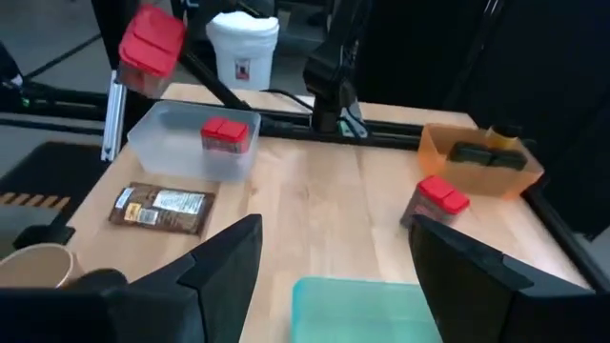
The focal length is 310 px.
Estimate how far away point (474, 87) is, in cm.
119.4
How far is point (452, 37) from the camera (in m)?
1.16
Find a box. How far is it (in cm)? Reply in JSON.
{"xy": [494, 181], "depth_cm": 52.4}
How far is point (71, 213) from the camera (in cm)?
41.7
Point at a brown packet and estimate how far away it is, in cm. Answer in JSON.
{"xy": [155, 208], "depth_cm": 42.7}
